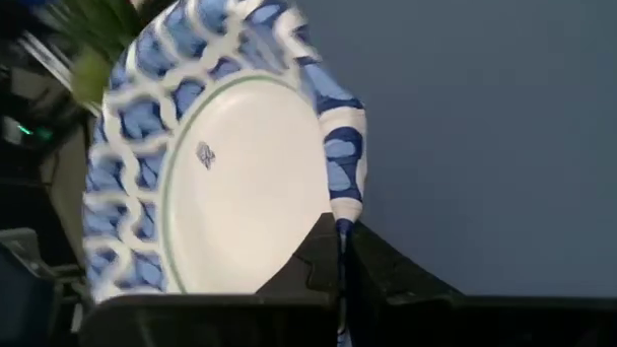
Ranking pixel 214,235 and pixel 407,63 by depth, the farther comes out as pixel 407,63.
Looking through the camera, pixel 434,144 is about 22 centimeters away.
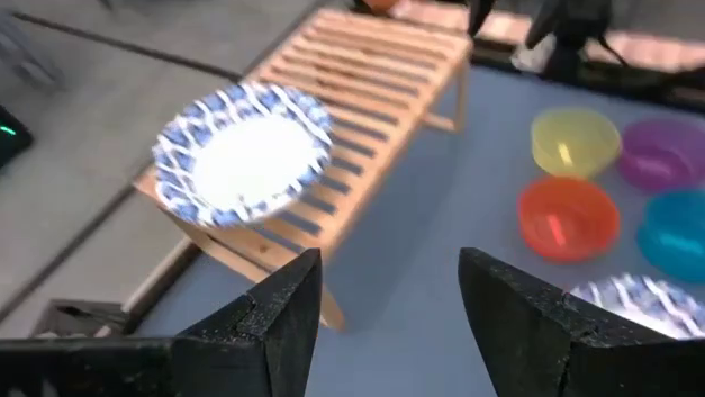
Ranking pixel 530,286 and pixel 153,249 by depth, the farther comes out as pixel 153,249.
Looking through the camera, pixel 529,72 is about 68 centimeters away.
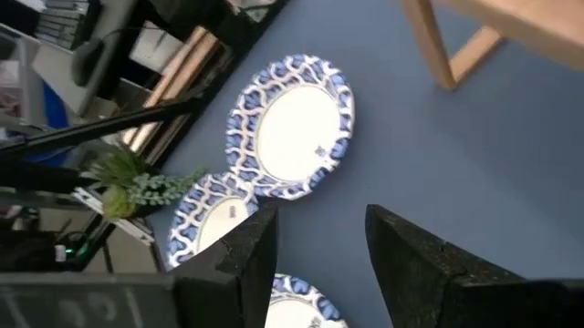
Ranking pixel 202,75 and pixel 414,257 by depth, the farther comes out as pixel 202,75.
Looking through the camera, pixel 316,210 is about 34 centimeters away.
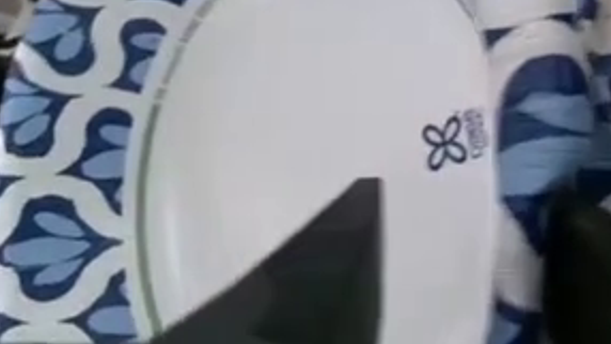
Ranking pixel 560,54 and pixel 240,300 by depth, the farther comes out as pixel 560,54.
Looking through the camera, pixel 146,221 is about 20 centimeters away.
